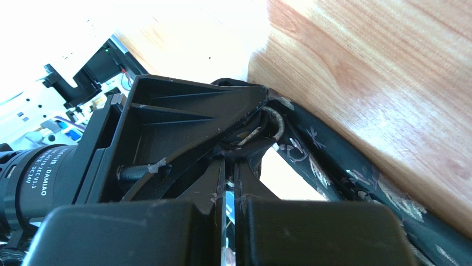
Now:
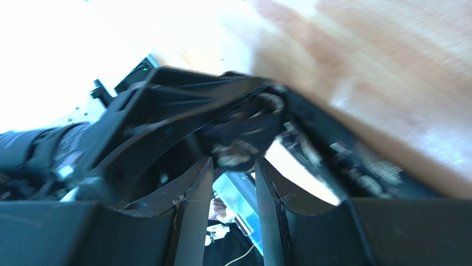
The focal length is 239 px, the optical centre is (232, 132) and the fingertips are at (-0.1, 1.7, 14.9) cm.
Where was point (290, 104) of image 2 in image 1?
[296, 120]
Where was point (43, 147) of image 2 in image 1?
[2, 186]
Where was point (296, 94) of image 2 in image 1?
[305, 111]
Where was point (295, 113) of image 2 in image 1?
[302, 130]
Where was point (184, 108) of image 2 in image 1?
[180, 128]
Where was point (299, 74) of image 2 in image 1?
[314, 93]
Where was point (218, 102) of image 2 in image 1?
[219, 125]
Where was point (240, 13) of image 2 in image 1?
[247, 16]
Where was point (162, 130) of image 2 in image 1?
[163, 171]
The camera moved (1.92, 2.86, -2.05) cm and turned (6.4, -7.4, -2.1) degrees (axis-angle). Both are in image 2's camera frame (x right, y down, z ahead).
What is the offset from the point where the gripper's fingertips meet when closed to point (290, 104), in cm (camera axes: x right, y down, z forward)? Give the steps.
Match in image 1: (296, 120)
Lens distortion: small
With the camera's turn undone = (296, 120) rotated by (-6.4, 7.4, 2.1) degrees = (331, 150)
Parallax in y = 150 - 104 = 46 px
Pixels from centre = 150 - 132 = 18 px
Depth = (focal length * move down - pixels from centre * move ahead) / parallax = (239 * 2.86 - 18 * (-2.05)) / 46 = (683.54 - (-36.9)) / 46 = 720.44 / 46 = 15.7 cm
Right of the camera = (x - centre x) * depth / focal length = (290 - 232) * 15.7 / 239 = 3.8 cm
Down from the camera = (y - centre y) * depth / focal length = (104 - 132) * 15.7 / 239 = -1.8 cm
Offset = (right, down, depth) - fingertips = (3.8, -1.8, 15.7) - (-0.1, 1.7, 14.9) = (3.9, -3.5, 0.8) cm
Between the fingers? no
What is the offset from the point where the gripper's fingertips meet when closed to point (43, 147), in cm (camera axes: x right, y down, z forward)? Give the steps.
Match in image 1: (2, 186)
Lens distortion: small
With the camera's turn undone = (2, 186) rotated by (-6.4, 7.4, 2.1) degrees = (48, 200)
Parallax in y = 200 - 147 = 53 px
Pixels from centre = 200 - 132 = 68 px
Depth = (focal length * move down - pixels from centre * move ahead) / parallax = (239 * 2.86 - 68 * (-2.05)) / 53 = (683.54 - (-139.4)) / 53 = 822.94 / 53 = 15.5 cm
Right of the camera ≈ -12.5 cm
Down from the camera ≈ 1.0 cm
Offset = (right, down, depth) - fingertips = (-12.5, 1.0, 15.5) - (-0.1, 1.7, 14.9) = (-12.4, -0.7, 0.6) cm
Between the fingers? no
